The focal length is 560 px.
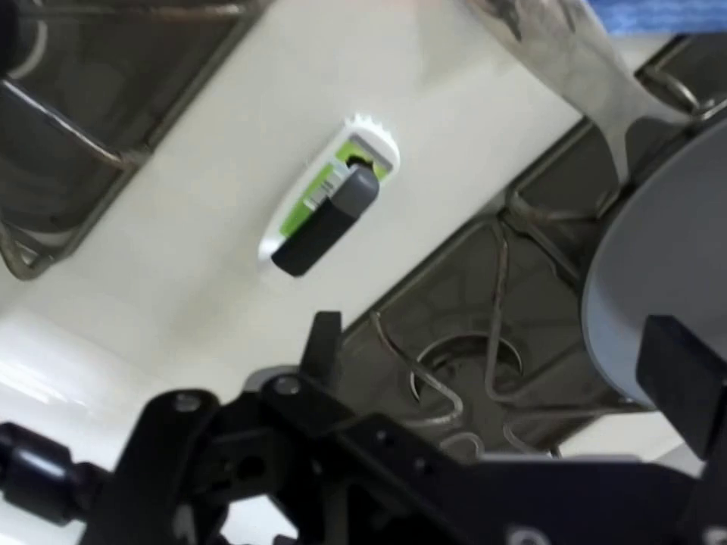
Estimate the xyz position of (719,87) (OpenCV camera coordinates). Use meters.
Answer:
(0.209, -0.109, 0.320)

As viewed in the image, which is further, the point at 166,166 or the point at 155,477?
the point at 166,166

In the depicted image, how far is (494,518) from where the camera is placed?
0.234 ft

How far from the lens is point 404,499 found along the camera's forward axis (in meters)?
0.08

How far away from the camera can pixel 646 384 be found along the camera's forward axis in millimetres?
153

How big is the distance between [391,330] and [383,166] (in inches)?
5.57

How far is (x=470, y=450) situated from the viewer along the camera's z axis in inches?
17.69

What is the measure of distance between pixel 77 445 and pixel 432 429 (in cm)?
28.0

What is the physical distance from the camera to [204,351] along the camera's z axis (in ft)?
1.31

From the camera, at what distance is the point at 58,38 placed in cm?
29.1

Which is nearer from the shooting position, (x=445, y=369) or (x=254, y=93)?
(x=254, y=93)

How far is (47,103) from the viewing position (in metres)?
0.31

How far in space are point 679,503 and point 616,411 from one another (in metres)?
0.36

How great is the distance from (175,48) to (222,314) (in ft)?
0.56

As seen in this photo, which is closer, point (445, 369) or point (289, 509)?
point (289, 509)

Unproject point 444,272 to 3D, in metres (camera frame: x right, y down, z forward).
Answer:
(0.055, 0.000, 0.372)

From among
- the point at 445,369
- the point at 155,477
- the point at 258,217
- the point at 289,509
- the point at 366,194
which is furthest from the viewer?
the point at 445,369

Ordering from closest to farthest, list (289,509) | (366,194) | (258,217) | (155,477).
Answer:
1. (155,477)
2. (289,509)
3. (366,194)
4. (258,217)

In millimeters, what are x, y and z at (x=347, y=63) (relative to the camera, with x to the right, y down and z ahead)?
(-8, -112, 298)

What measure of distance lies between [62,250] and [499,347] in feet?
0.98

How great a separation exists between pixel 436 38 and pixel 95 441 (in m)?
0.38

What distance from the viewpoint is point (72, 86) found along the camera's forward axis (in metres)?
0.30

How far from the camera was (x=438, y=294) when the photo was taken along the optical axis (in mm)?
383
